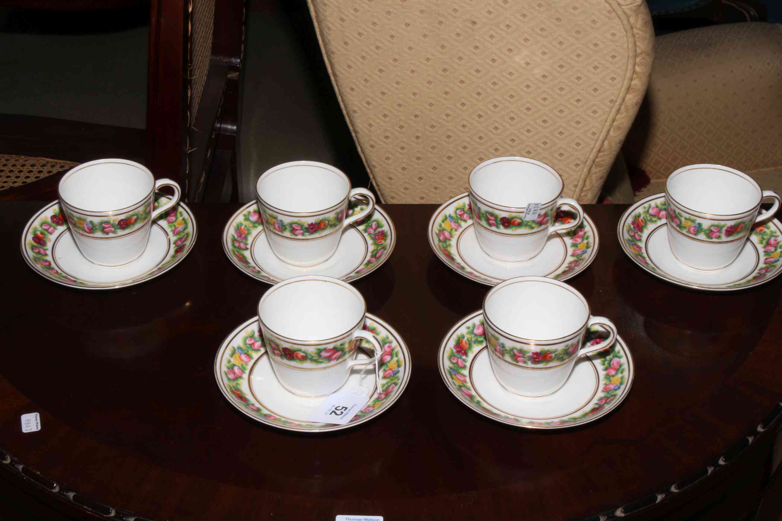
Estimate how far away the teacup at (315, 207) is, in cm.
79.5
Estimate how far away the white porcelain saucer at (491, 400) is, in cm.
65.9
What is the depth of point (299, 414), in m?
0.656
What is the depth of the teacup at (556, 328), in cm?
65.9
